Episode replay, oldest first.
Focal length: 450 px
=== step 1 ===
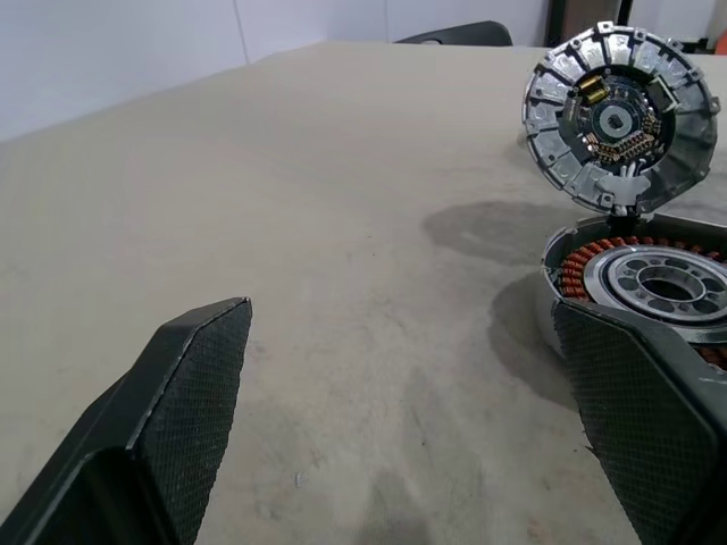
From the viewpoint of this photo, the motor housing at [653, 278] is 17.2 cm away.
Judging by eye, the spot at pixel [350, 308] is 19.8 cm from the camera.
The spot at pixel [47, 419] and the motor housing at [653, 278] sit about 23.7 cm from each other.
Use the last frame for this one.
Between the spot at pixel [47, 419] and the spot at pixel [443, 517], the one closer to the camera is the spot at pixel [443, 517].
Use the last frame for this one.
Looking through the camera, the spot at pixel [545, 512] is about 12.2 cm away.
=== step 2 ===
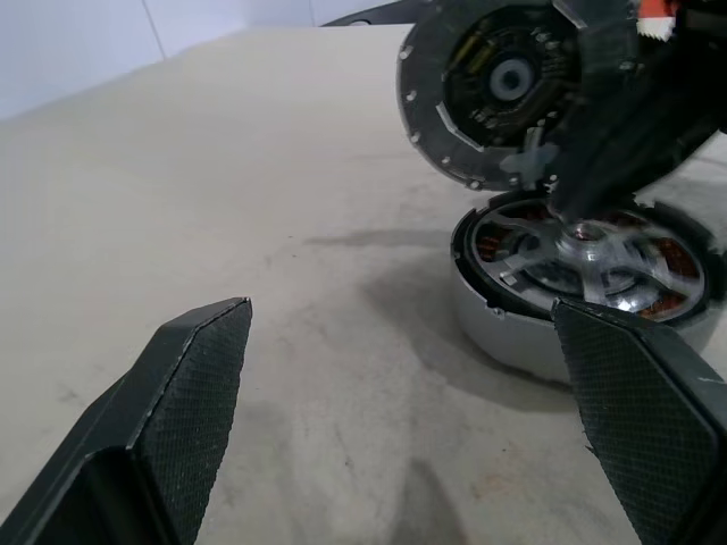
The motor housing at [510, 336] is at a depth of 14.4 cm.
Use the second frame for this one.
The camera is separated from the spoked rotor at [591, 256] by 15.5 cm.
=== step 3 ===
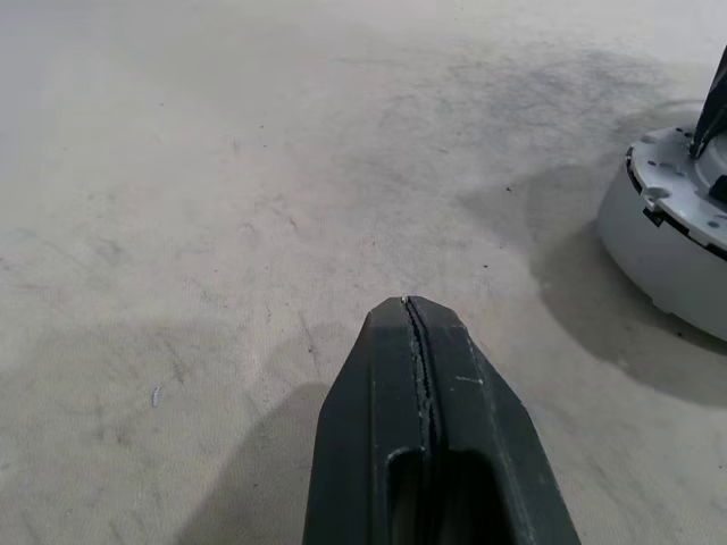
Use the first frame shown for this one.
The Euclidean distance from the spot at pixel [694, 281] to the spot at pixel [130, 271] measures 25.9 cm.
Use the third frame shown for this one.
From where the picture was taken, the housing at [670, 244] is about 12.5 cm away.
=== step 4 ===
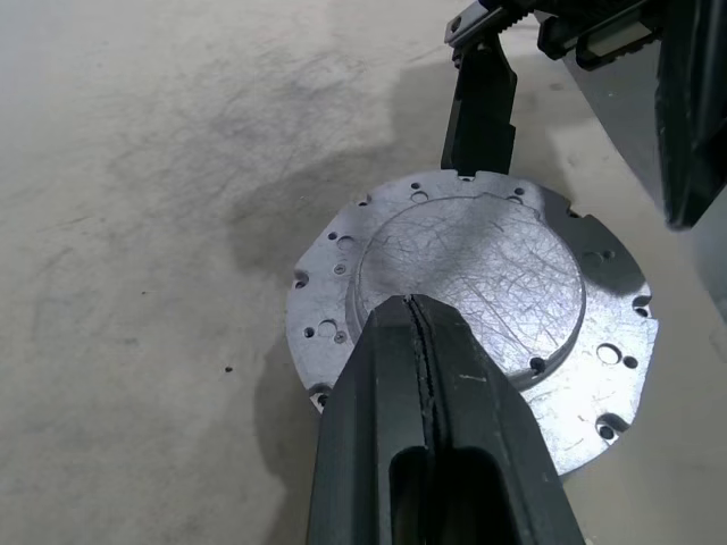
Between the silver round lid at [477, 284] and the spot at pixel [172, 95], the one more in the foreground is the silver round lid at [477, 284].
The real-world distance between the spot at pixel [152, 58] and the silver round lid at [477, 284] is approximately 23.8 cm.
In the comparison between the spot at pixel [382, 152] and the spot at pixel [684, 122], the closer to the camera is the spot at pixel [684, 122].
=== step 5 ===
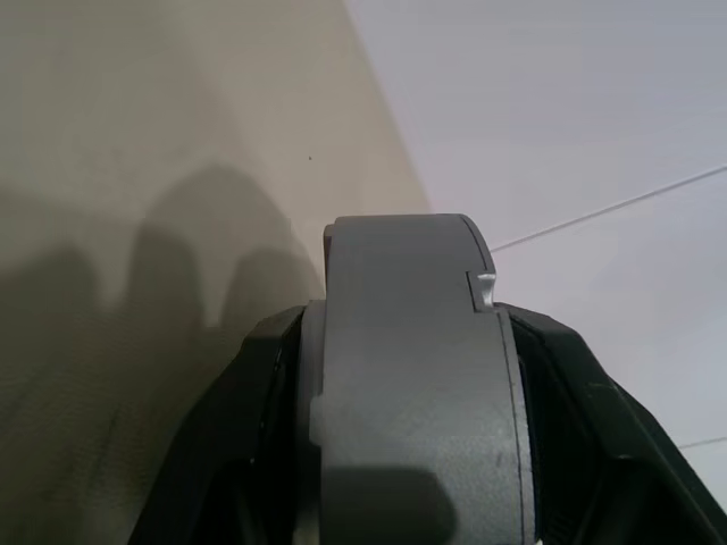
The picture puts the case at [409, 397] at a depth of 6.5 cm.
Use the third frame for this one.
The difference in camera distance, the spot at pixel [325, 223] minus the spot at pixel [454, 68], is -10.3 cm.
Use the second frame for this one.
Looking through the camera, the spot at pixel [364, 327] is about 17.5 cm away.
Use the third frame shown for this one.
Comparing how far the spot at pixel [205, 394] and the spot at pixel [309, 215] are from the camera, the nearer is the spot at pixel [205, 394].
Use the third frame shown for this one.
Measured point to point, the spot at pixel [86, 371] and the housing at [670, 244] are 16.3 cm apart.
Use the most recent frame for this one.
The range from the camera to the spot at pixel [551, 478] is 6.6 cm.
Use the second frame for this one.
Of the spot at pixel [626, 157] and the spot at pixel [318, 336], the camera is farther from the spot at pixel [318, 336].
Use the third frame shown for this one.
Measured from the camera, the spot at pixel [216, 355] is 12.0 cm away.
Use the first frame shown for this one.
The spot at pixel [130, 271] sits 23.7 cm from the camera.
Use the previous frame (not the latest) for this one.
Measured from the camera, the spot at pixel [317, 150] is 19.3 cm away.
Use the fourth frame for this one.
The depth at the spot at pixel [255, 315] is 14.7 cm.
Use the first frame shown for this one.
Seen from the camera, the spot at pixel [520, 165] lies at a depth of 30.0 cm.
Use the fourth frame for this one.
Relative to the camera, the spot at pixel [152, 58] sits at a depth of 25.0 cm.
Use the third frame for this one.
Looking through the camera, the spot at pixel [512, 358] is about 12.4 cm away.
